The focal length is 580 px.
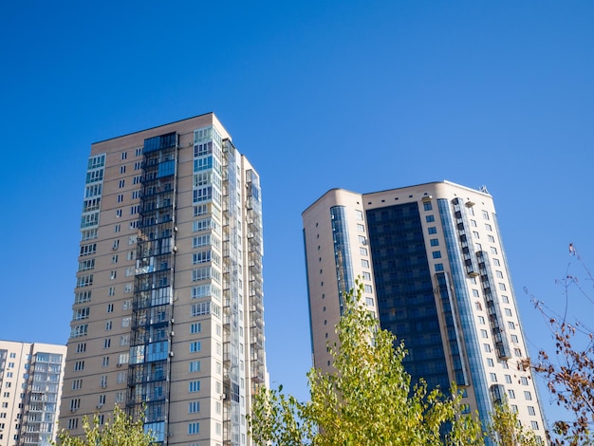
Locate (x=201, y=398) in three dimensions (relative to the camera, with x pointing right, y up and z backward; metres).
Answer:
(-11.25, -20.65, -68.44)

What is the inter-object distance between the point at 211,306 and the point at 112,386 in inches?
636

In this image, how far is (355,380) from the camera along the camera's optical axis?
825 inches

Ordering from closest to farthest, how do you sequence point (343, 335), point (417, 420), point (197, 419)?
point (417, 420)
point (343, 335)
point (197, 419)

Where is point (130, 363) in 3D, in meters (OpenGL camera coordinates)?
(-20.99, -17.76, -73.12)

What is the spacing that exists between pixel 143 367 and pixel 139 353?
6.87ft

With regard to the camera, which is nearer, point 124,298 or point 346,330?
point 346,330

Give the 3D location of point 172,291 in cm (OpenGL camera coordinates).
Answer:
(-1629, -898, -7575)

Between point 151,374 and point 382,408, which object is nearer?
point 382,408

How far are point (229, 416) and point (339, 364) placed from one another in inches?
2072

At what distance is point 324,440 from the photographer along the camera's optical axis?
21453 millimetres

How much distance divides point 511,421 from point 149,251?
5556 cm

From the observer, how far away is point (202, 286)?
7500 centimetres

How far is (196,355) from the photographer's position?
233ft

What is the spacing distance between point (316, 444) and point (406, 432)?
4.18 meters

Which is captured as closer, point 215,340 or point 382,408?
point 382,408

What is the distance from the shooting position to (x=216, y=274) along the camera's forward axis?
77.2 metres

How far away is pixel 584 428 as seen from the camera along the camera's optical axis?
11930 mm

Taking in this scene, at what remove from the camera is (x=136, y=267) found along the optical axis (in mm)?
79562

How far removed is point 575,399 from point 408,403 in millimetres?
10178

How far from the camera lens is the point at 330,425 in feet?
71.0

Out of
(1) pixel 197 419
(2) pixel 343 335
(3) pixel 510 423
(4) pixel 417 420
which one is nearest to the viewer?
(4) pixel 417 420

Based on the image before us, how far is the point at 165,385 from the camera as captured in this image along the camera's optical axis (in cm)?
7012
